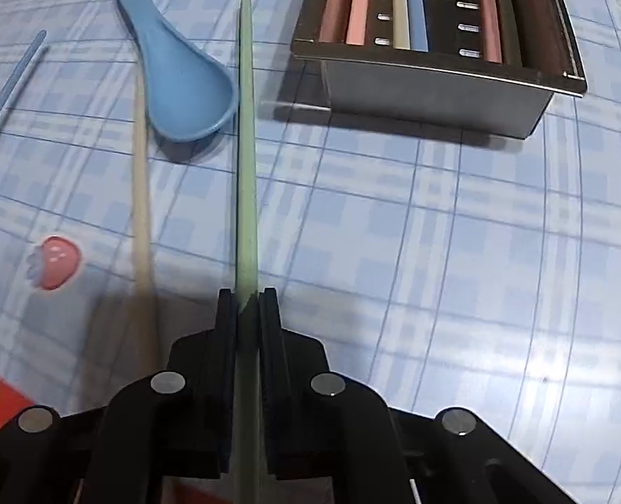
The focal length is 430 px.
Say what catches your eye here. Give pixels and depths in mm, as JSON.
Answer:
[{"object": "tray", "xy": [421, 76], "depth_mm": 124}]

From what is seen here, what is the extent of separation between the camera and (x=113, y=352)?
5.65 inches

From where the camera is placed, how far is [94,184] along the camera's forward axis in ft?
0.542

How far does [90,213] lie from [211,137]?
61 mm

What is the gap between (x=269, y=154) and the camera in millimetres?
159

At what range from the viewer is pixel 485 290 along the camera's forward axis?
0.135m

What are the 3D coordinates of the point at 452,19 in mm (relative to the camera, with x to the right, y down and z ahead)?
(68, -102, 166)

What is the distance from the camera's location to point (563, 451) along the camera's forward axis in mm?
115

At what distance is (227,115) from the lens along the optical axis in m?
0.155

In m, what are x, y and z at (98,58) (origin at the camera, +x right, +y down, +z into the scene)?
(-0.111, -0.101, 0.189)

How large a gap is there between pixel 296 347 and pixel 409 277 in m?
0.055

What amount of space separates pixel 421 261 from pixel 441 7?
4.73 inches

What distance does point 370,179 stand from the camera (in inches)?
5.94

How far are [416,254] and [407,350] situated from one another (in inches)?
1.25

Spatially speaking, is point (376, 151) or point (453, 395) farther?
point (376, 151)

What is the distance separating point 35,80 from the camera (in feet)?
0.630

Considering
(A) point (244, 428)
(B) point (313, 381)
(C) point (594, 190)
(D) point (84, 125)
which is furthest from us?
(D) point (84, 125)

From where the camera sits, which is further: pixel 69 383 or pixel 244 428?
pixel 69 383
